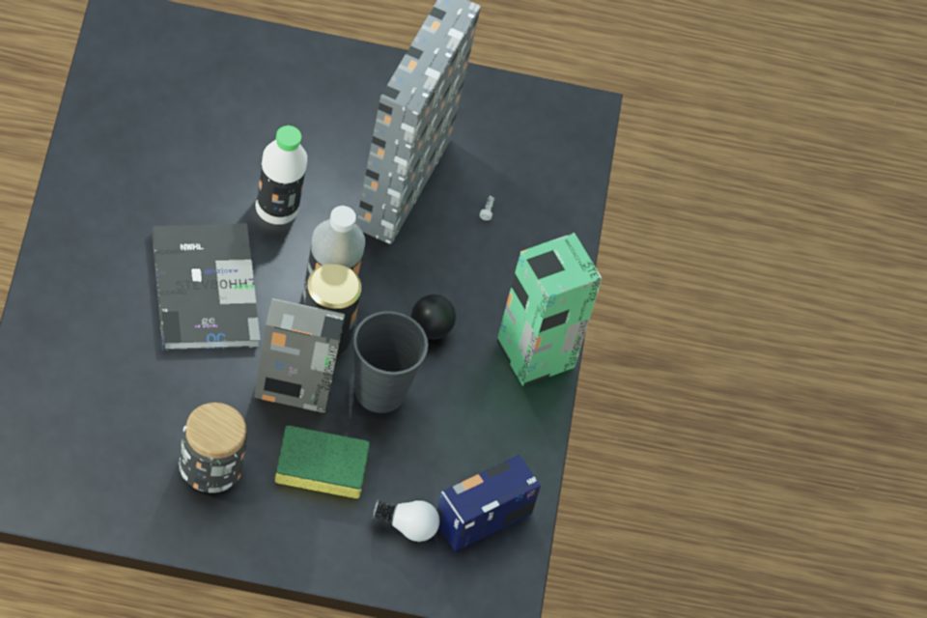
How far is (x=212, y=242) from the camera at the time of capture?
4.302 metres

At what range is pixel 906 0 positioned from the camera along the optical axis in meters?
5.710

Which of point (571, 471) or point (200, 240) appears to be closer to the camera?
point (200, 240)

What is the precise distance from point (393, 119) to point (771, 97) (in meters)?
1.530

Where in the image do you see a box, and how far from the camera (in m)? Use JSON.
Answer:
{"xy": [298, 355], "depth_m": 4.110}

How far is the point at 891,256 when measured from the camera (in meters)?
5.416

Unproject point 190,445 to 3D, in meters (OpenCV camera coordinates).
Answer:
(-0.327, 0.164, 4.064)

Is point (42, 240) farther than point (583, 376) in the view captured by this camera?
No

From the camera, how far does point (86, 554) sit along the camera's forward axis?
13.362 feet

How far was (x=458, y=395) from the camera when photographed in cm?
424.9

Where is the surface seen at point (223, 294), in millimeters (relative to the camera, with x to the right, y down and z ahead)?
(-302, -19, 4263)

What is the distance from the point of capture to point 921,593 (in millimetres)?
5083

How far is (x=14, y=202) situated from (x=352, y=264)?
118.5 centimetres

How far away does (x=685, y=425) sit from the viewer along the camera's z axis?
5188 millimetres

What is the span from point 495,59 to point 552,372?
1340mm

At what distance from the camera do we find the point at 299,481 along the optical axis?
4131 mm

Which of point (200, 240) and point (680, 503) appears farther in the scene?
point (680, 503)

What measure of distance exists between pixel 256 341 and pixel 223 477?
0.725 ft
